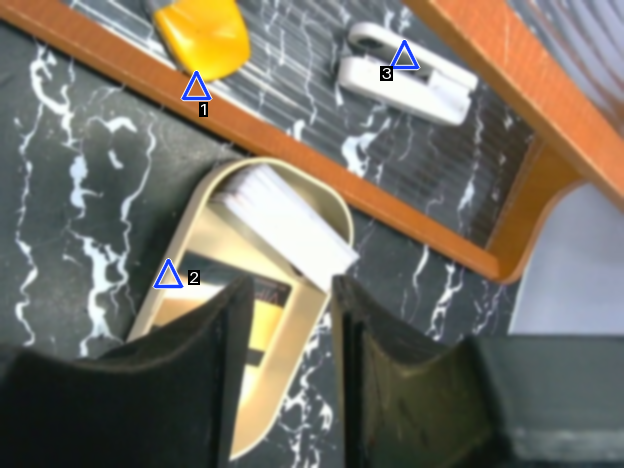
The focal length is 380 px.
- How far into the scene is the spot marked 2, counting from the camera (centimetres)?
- Roughly 20.7 cm
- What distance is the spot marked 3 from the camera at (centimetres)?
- Roughly 25.9 cm
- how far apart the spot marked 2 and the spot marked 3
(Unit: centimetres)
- Roughly 20.8 cm
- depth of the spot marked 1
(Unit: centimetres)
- Roughly 21.3 cm
